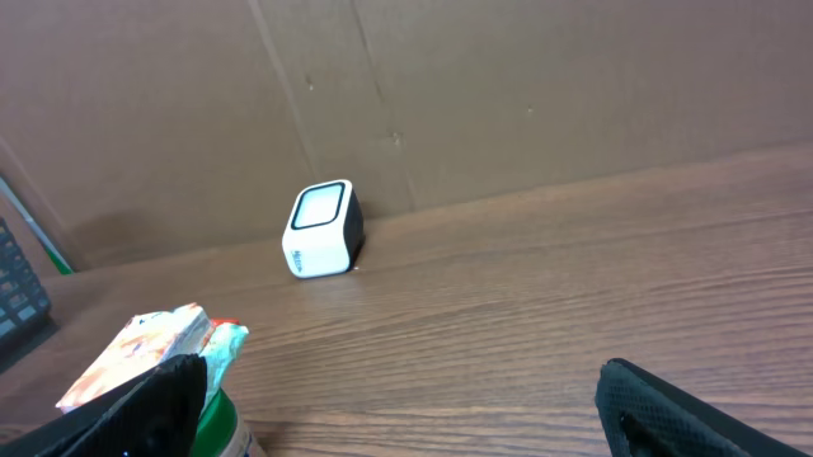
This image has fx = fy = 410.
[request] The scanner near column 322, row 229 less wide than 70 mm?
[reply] No.
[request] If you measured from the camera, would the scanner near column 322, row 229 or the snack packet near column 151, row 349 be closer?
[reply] The snack packet.
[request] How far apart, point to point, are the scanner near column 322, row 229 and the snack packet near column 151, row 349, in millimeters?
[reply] 299 mm.
